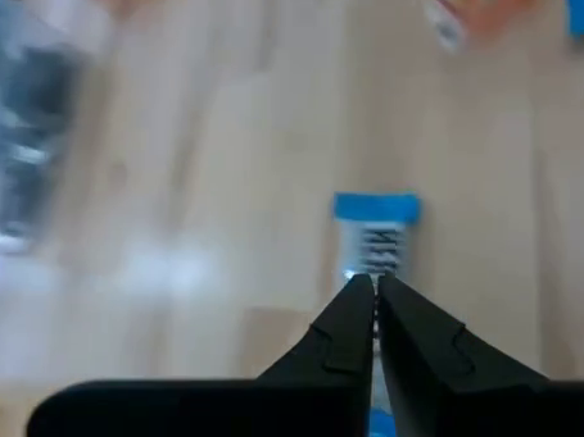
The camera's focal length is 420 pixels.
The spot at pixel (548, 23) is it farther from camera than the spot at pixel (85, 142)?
No

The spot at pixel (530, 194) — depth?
~13.6 cm

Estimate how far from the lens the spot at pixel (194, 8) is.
~28.9 cm

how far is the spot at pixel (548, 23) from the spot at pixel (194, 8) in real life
~22.7 cm

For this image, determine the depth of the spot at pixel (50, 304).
~30.3 cm

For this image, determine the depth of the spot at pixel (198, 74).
~26.8 cm

